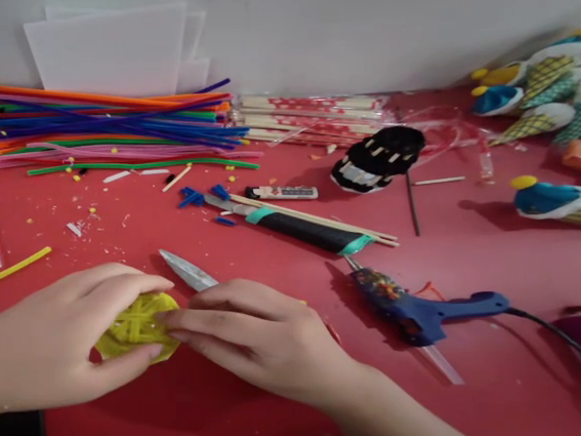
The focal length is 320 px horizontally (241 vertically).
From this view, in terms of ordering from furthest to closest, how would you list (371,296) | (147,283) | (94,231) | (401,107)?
(401,107) > (371,296) > (94,231) > (147,283)

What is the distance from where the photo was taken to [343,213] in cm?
45.5

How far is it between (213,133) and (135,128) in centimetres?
9.6

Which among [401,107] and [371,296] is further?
[401,107]

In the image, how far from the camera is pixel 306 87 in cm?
56.8

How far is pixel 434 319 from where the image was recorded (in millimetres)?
365

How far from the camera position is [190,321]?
0.593ft

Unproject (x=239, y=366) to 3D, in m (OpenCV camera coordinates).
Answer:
(-0.025, 0.121, 0.193)

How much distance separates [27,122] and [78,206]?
6.24 inches

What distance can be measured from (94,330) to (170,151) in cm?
34.9

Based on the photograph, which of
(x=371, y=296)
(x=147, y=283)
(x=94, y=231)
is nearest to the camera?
(x=147, y=283)

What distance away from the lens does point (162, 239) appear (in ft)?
1.103

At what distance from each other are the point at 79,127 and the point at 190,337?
0.361 m

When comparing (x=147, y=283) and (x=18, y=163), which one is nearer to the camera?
(x=147, y=283)

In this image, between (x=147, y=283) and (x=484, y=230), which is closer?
(x=147, y=283)

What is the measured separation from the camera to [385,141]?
0.440 metres

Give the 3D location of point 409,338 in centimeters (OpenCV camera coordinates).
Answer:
(10.3, 15.0, 35.5)

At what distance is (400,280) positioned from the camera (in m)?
0.416

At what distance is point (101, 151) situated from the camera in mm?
379

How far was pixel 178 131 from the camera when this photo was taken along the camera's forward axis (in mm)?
417

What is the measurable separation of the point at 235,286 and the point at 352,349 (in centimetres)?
19.0

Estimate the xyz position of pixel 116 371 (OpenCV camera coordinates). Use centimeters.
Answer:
(-8.6, 11.0, 14.4)

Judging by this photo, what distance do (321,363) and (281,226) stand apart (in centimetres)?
23.2
